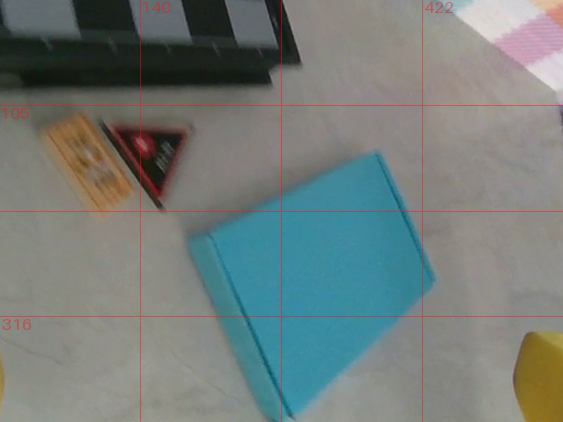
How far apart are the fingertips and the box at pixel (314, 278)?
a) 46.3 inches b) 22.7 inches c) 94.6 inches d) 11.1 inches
d

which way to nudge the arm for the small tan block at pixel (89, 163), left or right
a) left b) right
a

